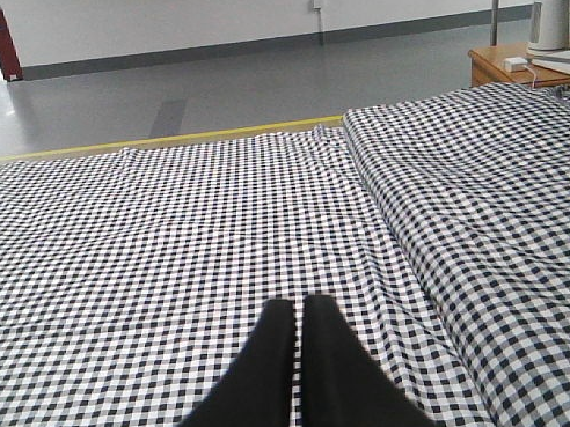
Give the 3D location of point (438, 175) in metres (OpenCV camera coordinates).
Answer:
(0.278, -0.069, 1.033)

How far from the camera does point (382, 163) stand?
112.7 centimetres

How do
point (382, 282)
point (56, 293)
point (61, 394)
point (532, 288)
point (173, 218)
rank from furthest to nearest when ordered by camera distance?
point (173, 218) → point (56, 293) → point (382, 282) → point (61, 394) → point (532, 288)

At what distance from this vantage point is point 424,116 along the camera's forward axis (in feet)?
4.23

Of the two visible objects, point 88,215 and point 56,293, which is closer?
point 56,293

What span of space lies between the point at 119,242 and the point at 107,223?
94 millimetres

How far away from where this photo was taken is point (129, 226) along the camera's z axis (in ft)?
3.75

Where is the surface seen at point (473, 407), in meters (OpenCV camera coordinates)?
(0.210, 0.217, 0.648)

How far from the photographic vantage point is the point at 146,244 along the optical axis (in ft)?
3.50

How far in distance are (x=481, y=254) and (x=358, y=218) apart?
30.9 cm

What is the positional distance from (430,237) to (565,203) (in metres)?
0.21

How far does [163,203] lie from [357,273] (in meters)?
0.50

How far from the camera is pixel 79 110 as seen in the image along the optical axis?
3.76 metres

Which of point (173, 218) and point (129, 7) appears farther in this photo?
point (129, 7)

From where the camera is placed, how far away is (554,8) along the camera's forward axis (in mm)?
1789

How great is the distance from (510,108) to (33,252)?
3.330 ft

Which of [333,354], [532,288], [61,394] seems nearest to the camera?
[333,354]

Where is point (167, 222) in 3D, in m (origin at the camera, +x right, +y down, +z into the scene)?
(-0.231, 0.018, 1.135)

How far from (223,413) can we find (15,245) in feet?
3.87

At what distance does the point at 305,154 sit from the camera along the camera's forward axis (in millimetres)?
1356

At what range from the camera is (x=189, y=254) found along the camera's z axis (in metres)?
1.02

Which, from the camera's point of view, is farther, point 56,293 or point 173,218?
point 173,218

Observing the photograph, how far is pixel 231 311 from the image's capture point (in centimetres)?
85.8
